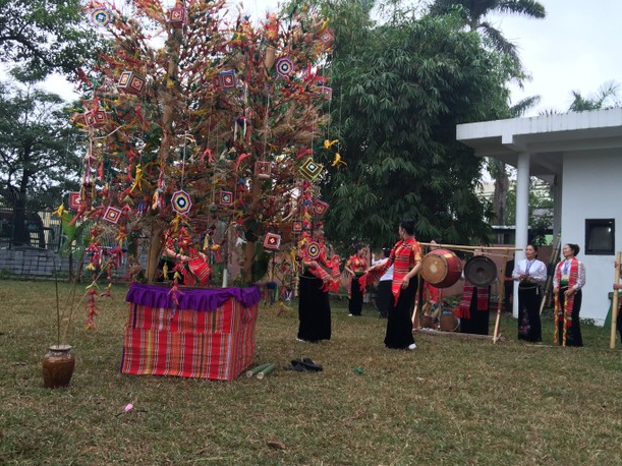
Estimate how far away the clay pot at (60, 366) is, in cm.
482.4
